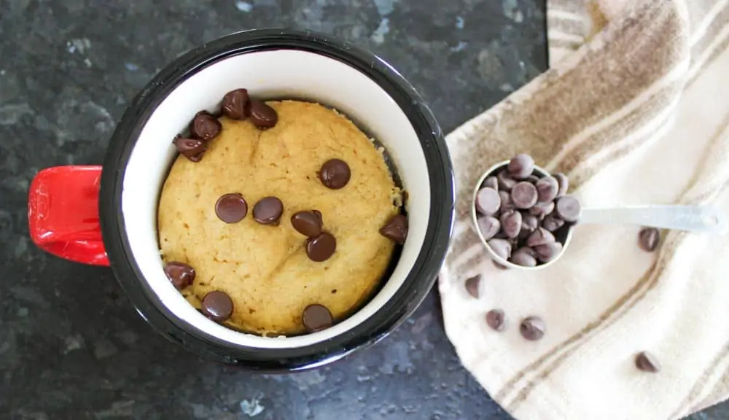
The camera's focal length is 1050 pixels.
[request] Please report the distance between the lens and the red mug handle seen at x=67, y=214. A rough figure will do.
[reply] 34 cm
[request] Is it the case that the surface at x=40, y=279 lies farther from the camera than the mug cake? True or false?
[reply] true
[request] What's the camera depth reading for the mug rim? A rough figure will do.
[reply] 33 cm
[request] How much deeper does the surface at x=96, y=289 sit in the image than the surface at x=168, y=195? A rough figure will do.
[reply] 6 cm
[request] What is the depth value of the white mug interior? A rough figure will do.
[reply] 37 cm
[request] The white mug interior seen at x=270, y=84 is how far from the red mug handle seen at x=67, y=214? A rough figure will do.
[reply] 8 cm
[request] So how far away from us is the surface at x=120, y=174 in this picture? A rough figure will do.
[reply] 33 cm
